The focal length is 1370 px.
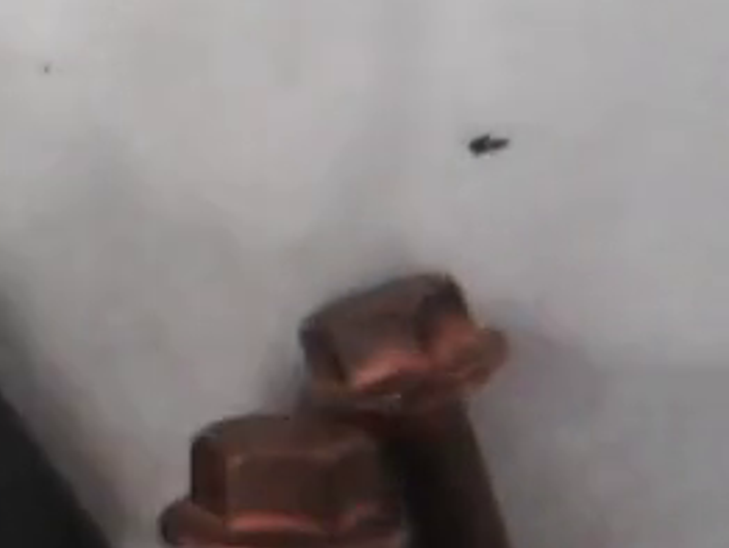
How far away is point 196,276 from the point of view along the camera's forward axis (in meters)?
0.130

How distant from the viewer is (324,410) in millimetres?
127

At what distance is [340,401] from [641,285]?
0.035 m

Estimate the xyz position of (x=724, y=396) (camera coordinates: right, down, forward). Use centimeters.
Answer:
(3.6, 1.2, 14.1)

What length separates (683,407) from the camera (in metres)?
0.140

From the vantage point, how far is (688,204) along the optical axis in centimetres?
13.9

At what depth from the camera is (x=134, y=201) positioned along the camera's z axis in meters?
0.129

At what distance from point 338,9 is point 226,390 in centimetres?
3.8

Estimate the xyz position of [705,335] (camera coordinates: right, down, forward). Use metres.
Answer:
(0.034, 0.006, 0.140)

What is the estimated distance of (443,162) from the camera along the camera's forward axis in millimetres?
135

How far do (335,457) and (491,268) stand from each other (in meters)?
0.037

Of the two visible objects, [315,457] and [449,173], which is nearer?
[315,457]

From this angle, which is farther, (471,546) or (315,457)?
(471,546)

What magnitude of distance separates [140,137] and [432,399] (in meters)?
0.037

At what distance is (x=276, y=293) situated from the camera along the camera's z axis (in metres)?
0.132

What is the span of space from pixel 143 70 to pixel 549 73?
0.039 metres

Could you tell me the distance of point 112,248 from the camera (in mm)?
129

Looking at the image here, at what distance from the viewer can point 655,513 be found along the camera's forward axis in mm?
140

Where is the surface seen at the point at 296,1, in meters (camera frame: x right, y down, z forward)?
(-0.007, -0.026, 0.131)
